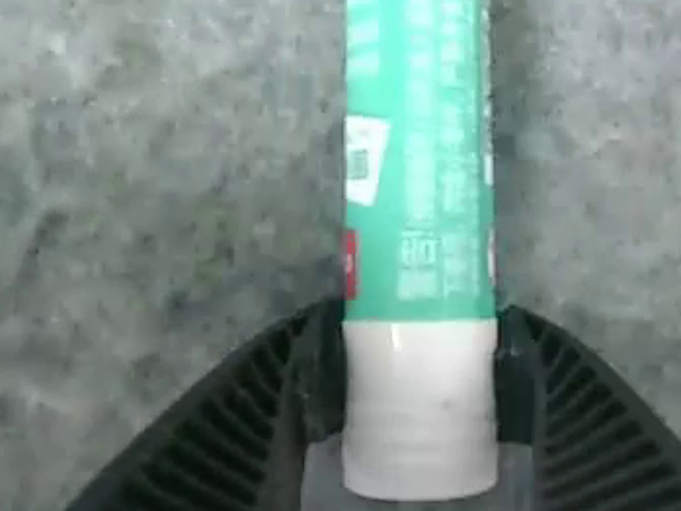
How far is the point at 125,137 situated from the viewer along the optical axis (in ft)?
0.45

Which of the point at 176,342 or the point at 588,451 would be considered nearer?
the point at 588,451

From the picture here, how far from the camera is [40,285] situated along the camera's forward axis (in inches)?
5.42

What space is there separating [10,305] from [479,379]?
0.07 m

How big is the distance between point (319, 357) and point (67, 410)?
44 mm

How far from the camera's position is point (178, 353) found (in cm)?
13.3

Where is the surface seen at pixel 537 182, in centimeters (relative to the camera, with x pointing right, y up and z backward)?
(2.9, 1.1, -12.6)

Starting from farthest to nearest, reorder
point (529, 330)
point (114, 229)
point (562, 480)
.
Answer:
point (114, 229), point (529, 330), point (562, 480)

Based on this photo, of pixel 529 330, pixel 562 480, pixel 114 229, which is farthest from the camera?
pixel 114 229

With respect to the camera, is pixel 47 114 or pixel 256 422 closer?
pixel 256 422

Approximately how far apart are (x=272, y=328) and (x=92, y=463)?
0.04 meters

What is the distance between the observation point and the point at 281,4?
134 millimetres

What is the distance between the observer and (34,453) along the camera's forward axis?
0.14 m

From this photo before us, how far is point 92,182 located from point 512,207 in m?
0.06

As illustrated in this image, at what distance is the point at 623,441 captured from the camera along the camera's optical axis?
0.314 feet

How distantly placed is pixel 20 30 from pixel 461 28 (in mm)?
71

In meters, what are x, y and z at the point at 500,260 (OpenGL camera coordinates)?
(0.023, -0.001, -0.126)

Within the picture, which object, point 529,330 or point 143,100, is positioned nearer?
point 529,330

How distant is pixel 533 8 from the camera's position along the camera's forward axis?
0.417ft

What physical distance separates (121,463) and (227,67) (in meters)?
0.06

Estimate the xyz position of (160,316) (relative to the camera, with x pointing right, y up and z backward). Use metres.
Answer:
(-0.026, -0.009, -0.134)

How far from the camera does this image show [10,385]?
13.8 centimetres

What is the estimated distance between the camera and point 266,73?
0.13 meters
